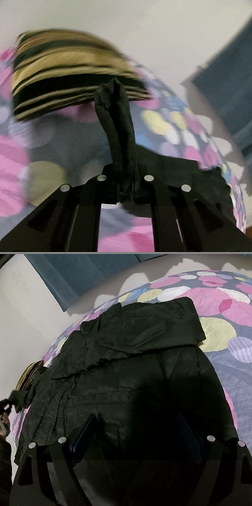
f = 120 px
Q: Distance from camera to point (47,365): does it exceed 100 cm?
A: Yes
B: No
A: B
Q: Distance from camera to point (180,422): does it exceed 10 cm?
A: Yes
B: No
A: B
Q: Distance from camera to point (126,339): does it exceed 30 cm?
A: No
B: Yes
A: A
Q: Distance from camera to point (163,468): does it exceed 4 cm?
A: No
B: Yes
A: B
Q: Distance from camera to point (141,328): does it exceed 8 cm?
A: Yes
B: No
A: A
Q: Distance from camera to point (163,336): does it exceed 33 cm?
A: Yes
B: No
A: B
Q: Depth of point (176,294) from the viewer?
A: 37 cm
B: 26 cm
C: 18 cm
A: B
